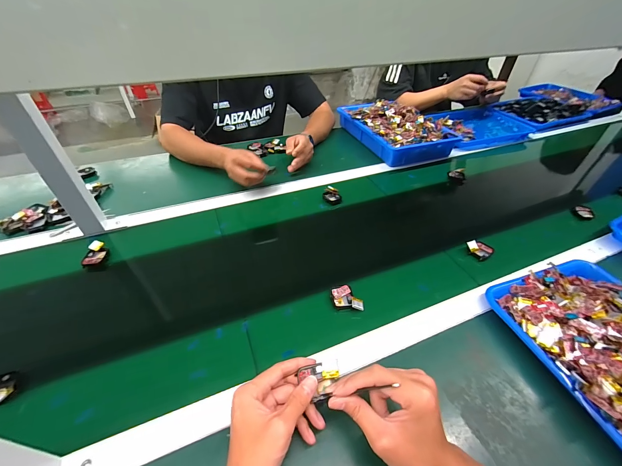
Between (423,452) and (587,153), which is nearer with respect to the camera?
(423,452)

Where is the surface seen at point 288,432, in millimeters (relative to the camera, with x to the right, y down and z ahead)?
(-23, 197, 271)

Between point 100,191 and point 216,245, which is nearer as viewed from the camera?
point 100,191

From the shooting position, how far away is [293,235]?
3.093 feet

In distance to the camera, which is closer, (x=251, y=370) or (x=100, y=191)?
(x=251, y=370)

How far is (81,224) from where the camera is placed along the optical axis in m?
0.544

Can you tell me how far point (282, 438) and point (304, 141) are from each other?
628 mm

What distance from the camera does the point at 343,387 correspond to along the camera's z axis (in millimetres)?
284

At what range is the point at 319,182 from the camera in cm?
72.9

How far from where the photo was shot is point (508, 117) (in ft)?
3.274

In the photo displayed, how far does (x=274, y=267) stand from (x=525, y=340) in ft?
2.266

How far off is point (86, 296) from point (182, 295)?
263mm

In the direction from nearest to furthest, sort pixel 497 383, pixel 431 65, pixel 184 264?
pixel 497 383 < pixel 184 264 < pixel 431 65

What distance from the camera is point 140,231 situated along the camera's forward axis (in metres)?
0.613

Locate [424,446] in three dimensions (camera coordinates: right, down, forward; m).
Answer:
(0.104, 0.195, 0.252)

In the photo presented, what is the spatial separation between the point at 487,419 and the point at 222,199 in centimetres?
62.0

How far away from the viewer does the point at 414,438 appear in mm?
252

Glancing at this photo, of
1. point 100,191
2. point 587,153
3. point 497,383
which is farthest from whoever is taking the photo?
point 587,153

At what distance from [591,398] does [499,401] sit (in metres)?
0.098

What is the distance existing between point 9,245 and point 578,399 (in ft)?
3.106

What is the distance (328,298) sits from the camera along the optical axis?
0.460 metres

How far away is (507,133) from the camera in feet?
3.108

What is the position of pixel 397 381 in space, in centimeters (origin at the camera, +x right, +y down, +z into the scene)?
(8.3, 14.2, 26.4)
